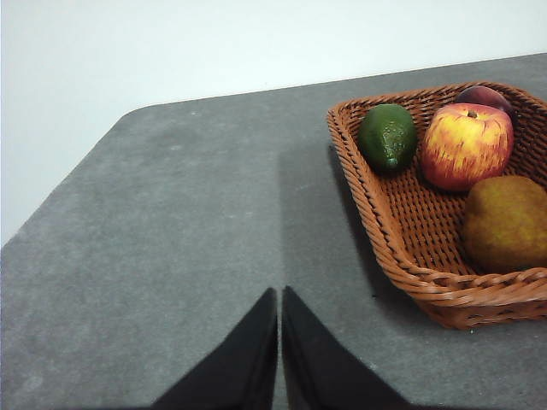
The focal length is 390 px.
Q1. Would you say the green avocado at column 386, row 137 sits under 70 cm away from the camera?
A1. Yes

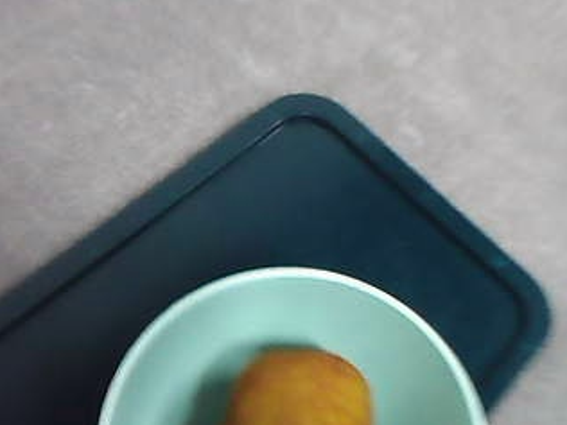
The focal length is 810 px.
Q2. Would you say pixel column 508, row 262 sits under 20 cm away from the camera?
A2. No

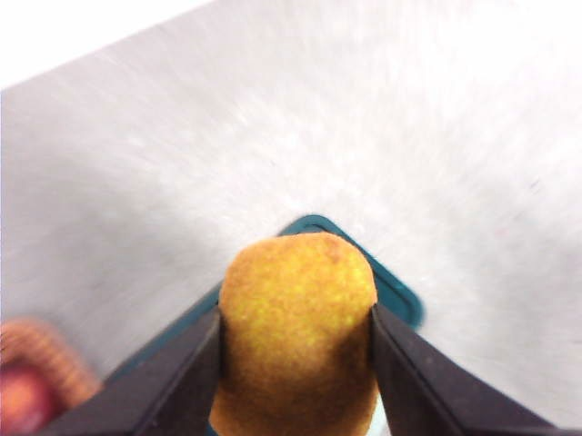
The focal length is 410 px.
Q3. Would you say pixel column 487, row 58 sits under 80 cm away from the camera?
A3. Yes

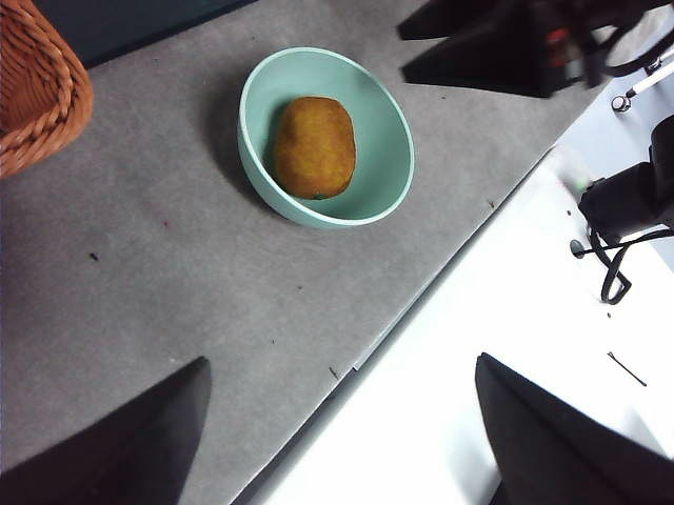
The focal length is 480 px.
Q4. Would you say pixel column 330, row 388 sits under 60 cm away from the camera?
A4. Yes

